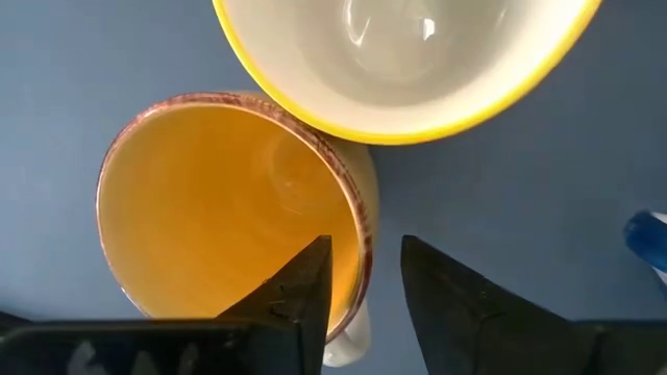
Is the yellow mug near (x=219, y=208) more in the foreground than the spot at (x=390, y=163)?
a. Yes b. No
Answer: a. Yes
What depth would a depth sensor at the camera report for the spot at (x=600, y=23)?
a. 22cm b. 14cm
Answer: b. 14cm
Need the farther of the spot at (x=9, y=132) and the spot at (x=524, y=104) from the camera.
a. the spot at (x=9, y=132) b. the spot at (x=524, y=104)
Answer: a. the spot at (x=9, y=132)
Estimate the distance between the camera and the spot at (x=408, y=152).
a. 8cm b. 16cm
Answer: b. 16cm
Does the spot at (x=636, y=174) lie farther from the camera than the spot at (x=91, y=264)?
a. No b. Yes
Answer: a. No
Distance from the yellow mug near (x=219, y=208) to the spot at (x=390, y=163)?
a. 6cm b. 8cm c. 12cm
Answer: b. 8cm
